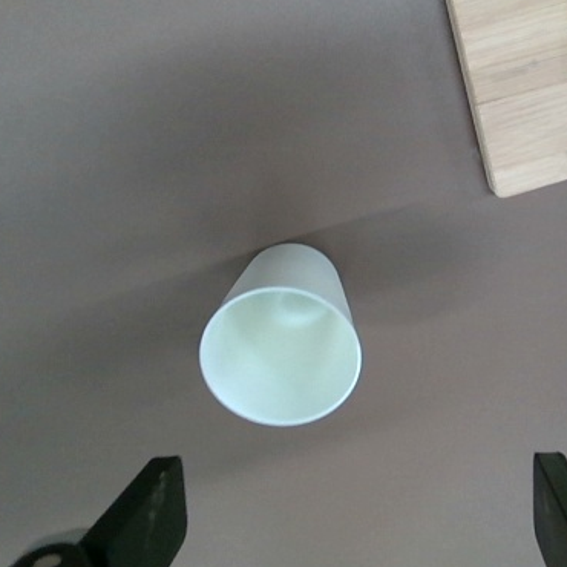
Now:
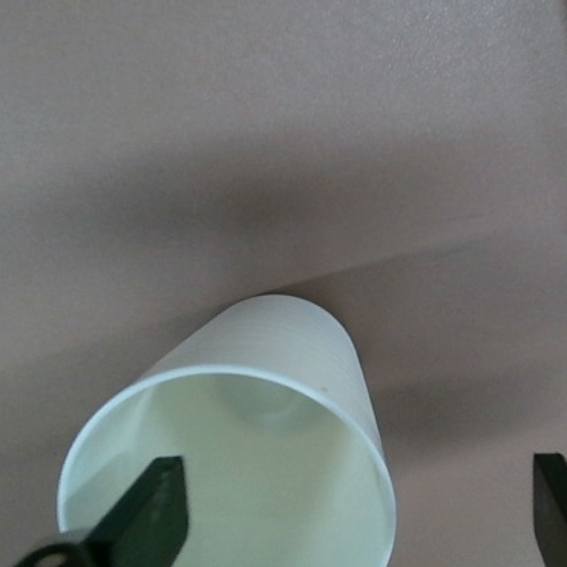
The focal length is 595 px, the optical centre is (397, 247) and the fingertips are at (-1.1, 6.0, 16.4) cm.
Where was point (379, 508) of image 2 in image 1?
[354, 353]
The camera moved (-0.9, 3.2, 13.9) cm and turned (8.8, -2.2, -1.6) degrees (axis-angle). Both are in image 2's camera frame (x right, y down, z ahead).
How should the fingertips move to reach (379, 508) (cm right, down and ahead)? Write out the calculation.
Match in image 1: (354, 353)
Lens distortion: small
Corrected for the turn = (354, 353) rotated by (-8.8, 2.2, 1.6) degrees = (371, 449)
Disparity in y = 449 - 508 = -59 px
Pixels from centre = 449 - 247 = 202 px
Depth = (focal length × move down - pixels from centre × move ahead) / disparity = (595 × 3.2 - 202 × 13.9) / (-59) = (1904 - 2807.8) / (-59) = -903.8 / (-59) = 15.3 cm
Right of the camera = (x - centre x) × depth / focal length = (379 - 397) × 15.3 / 595 = -0.5 cm
Down from the camera = (y - centre y) × depth / focal length = (508 - 247) × 15.3 / 595 = 6.7 cm
From the fingertips = (right, down, depth) - fingertips = (-0.5, 6.7, 15.3) - (-1.1, 6.0, 16.4) = (0.6, 0.7, -1.1) cm
Between the fingers? yes
